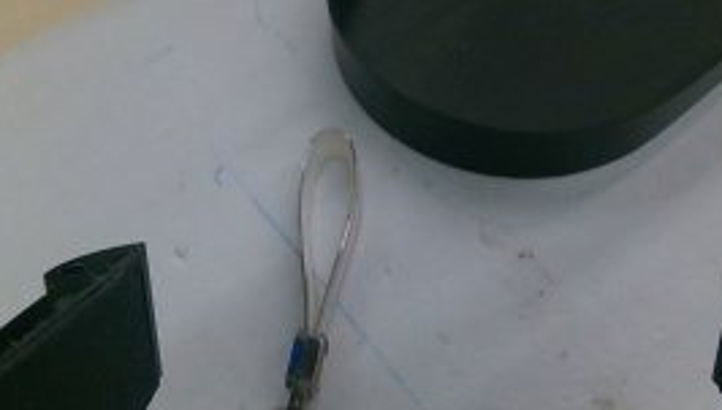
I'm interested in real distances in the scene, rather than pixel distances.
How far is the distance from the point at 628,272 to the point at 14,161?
0.234 metres

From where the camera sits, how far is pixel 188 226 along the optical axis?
217 millimetres

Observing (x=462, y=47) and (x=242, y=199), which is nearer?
(x=242, y=199)

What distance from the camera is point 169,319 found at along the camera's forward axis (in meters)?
0.201

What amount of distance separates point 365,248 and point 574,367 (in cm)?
8.0

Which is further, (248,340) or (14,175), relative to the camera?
(14,175)

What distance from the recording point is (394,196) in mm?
217

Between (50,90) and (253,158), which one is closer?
(253,158)

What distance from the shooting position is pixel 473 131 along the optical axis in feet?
0.646

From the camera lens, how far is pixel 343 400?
18.4 centimetres

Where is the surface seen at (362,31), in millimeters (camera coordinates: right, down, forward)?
(1, -73, 253)

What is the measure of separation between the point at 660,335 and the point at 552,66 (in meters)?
0.113

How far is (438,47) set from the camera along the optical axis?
24.7 cm

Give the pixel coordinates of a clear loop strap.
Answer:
(324, 229)

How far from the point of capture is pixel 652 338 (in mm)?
186

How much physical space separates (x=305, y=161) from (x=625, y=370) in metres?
0.134

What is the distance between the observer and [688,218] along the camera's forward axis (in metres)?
0.205

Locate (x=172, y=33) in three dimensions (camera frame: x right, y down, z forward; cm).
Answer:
(-8.2, -7.4, 26.3)
